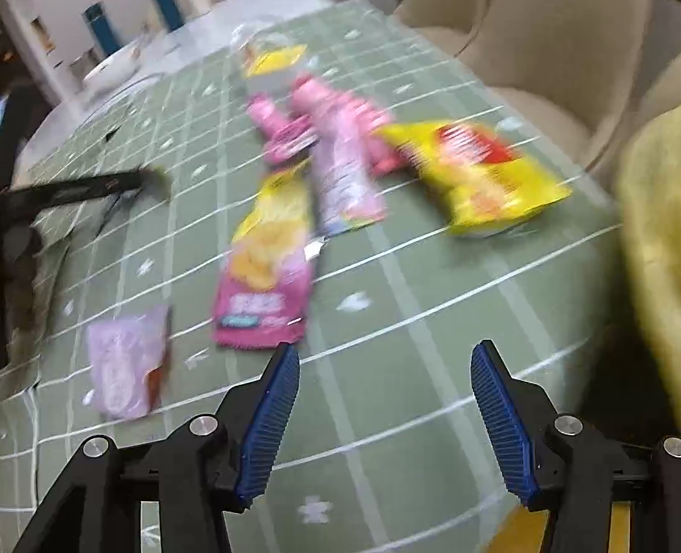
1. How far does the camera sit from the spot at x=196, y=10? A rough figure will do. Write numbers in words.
ninety centimetres
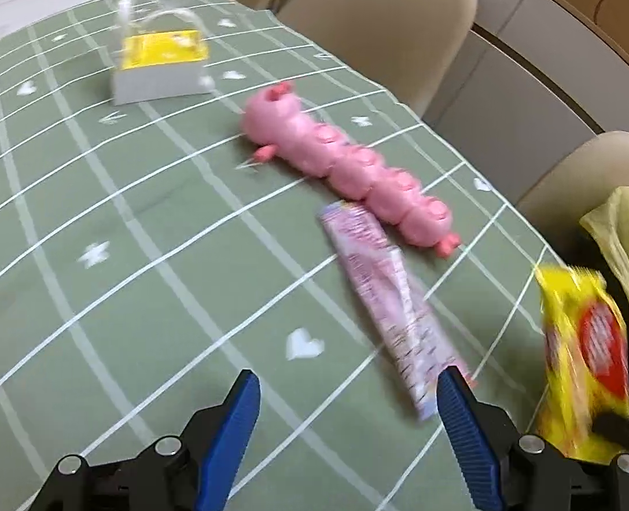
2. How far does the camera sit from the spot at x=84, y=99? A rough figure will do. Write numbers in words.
twenty centimetres
